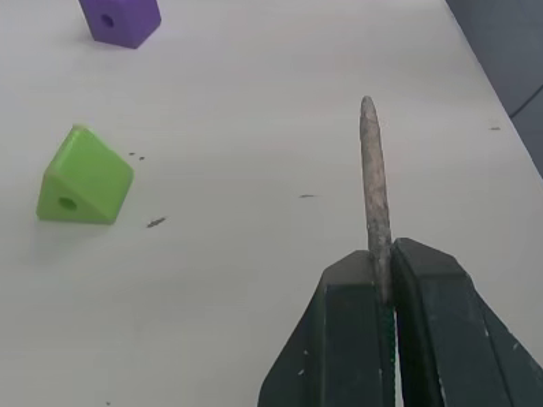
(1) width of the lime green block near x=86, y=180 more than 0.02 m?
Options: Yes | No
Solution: Yes
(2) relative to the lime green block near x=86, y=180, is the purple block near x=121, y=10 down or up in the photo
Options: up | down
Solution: up
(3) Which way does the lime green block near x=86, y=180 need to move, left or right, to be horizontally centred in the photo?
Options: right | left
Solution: right
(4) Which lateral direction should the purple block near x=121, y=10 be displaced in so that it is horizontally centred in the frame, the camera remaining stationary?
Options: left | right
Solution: right
